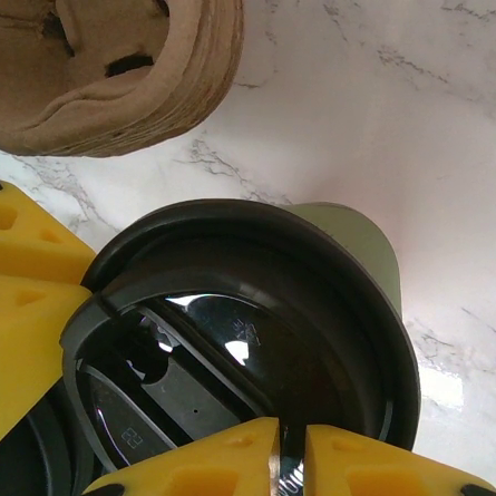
Input: Scanning the image right to left, which of the black lid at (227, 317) or the brown cup carrier would the arm reach last?
Output: The brown cup carrier.
Input: In the camera image, the brown cup carrier is present on which side of the black lid: right or left?
Output: Left.
Input: Working up from the photo's lower edge, would the brown cup carrier be met sooner than the black lid?
Output: No.
